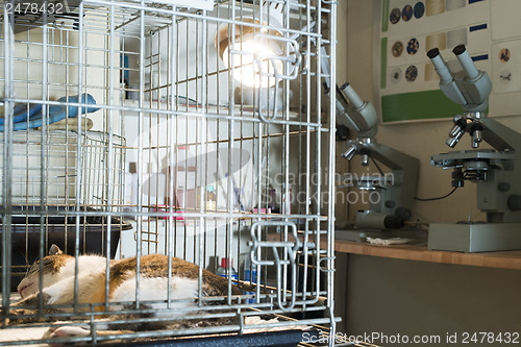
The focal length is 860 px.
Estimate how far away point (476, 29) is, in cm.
228.7
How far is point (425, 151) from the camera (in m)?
2.42
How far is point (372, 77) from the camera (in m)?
2.59
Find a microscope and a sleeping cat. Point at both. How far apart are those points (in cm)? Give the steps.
Microscope: at (380, 183), depth: about 227.7 cm
Sleeping cat: at (116, 287), depth: about 136.6 cm
Difference across the image: about 57.1 cm
Depth difference = 227.7 - 136.6 = 91.1 cm
Total distance = sqrt(difference across the image^2 + depth difference^2) = sqrt(57.1^2 + 91.1^2) = 107.5 cm
